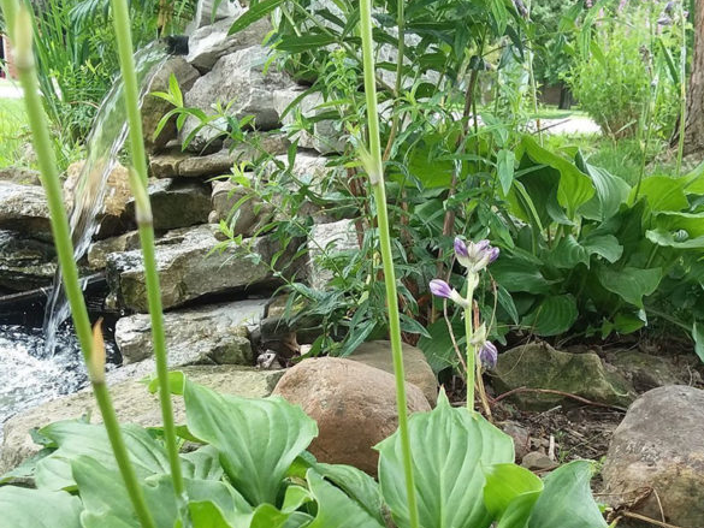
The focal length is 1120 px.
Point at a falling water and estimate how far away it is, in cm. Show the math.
Pixel: (99, 178)
Endpoints: (46, 354), (154, 41)
Size in pixels = sqrt((154 - 46)^2 + (354 - 41)^2) = 331 px
Real size ≈ 73.4 cm
Distance from the camera = focal length * real size / size in pixels = 1120 * 73.4 / 331 = 248.4 cm
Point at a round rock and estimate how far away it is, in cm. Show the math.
Pixel: (347, 407)
Endpoints: (285, 373), (392, 432)
Size in pixels = sqrt((392 - 285)^2 + (432 - 373)^2) = 122 px
Real size ≈ 13.5 cm
Distance from the camera = focal length * real size / size in pixels = 1120 * 13.5 / 122 = 123.9 cm
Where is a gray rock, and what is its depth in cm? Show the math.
Pixel: (188, 270)
Endpoints: (108, 280), (282, 261)
Size in pixels = sqrt((282 - 108)^2 + (280 - 261)^2) = 175 px
Real size ≈ 32.4 cm
Distance from the camera = focal length * real size / size in pixels = 1120 * 32.4 / 175 = 207.4 cm
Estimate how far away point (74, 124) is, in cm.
334.0
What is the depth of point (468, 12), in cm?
136.3
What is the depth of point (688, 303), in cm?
169.2
